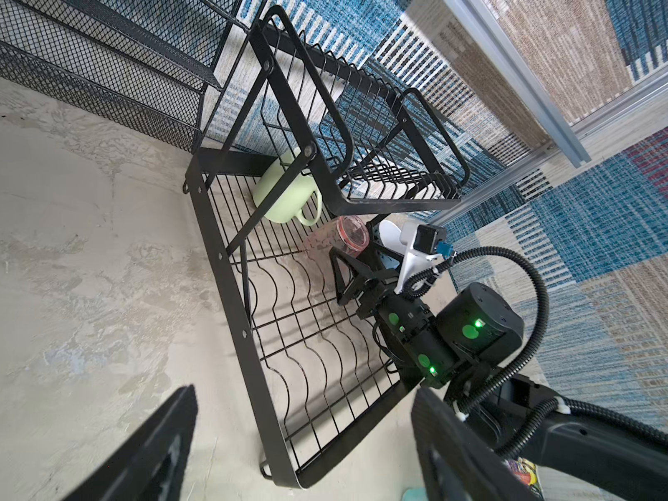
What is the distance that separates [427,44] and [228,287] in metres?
0.490

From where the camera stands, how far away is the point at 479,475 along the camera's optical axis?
65 millimetres

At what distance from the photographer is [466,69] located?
1.784ft

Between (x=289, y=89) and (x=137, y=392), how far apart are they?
0.318 meters

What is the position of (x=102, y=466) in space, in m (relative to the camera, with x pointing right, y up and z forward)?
(-0.052, -0.046, 0.060)

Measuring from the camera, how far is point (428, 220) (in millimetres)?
971

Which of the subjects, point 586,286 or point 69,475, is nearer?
point 69,475

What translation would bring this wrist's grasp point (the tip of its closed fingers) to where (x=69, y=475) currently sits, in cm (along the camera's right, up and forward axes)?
(-21.6, -13.2, 12.5)

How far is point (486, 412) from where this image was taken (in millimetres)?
331

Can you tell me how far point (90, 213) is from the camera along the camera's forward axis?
1.022 feet

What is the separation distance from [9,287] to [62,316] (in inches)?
2.00

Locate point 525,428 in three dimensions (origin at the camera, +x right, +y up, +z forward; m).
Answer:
(0.191, -0.168, 0.308)

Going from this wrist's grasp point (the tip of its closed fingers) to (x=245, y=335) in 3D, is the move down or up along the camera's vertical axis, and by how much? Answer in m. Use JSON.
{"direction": "down", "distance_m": 0.043}

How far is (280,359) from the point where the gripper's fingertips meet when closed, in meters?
0.318

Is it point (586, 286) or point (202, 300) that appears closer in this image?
point (202, 300)

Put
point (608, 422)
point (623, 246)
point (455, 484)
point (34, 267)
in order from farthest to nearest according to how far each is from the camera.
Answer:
point (623, 246) > point (608, 422) > point (34, 267) > point (455, 484)

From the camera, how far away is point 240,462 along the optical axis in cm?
31.1

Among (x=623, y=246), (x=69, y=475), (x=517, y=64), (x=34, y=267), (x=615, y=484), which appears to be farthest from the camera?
(x=623, y=246)

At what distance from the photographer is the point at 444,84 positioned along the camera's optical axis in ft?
1.829

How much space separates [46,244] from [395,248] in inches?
19.95

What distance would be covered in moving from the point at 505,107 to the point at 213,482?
80.3 cm

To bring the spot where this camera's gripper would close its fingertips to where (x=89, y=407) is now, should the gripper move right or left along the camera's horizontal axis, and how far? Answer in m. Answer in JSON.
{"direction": "left", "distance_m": 0.222}

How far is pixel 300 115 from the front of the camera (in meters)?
0.234

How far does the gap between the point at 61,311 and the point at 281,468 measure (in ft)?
0.880

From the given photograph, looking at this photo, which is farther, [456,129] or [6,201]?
[456,129]

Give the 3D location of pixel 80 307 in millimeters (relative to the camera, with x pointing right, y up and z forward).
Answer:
(-266, -56, 270)

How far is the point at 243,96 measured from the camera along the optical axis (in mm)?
458
